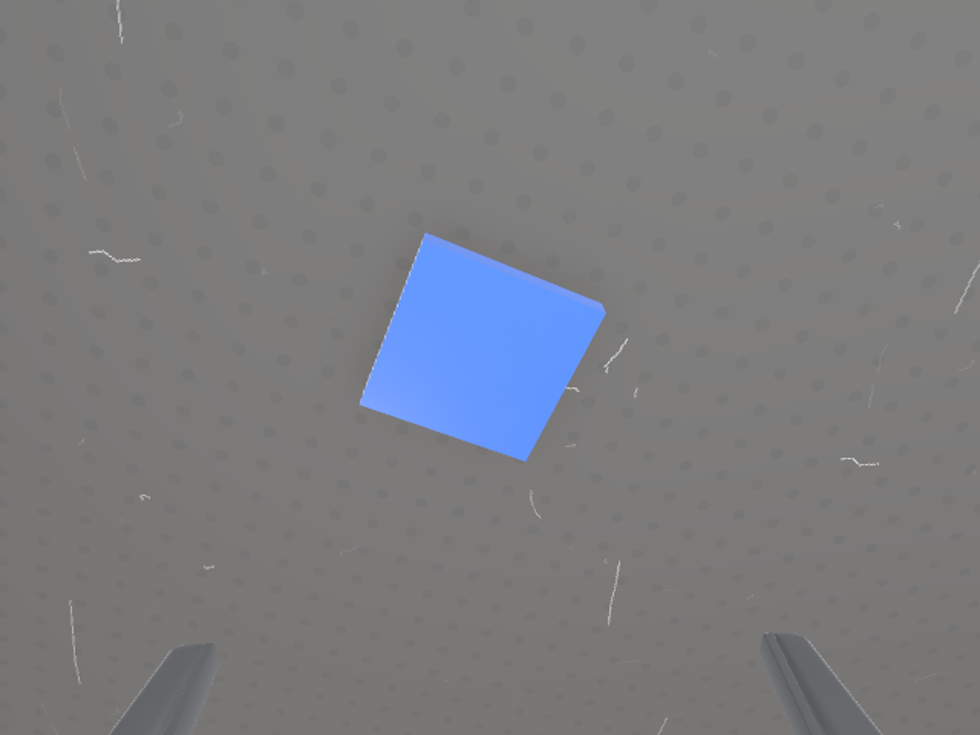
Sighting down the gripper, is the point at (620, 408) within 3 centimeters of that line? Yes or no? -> no
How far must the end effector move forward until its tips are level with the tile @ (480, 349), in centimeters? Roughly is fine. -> 11 centimeters
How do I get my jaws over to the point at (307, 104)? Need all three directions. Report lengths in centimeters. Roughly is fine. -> left by 5 centimeters; up by 8 centimeters; forward by 12 centimeters
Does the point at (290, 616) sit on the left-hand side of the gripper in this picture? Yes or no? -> yes
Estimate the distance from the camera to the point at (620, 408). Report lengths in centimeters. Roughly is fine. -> 23 centimeters
